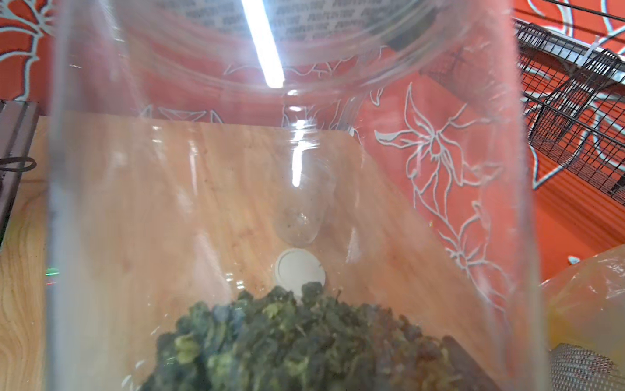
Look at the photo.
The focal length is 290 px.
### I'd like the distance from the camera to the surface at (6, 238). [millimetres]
365 mm

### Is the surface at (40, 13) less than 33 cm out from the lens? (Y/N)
N

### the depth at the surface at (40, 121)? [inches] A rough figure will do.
21 in

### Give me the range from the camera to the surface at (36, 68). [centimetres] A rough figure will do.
53 cm

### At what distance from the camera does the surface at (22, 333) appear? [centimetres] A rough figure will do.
30 cm

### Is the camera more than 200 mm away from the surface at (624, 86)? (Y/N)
Y

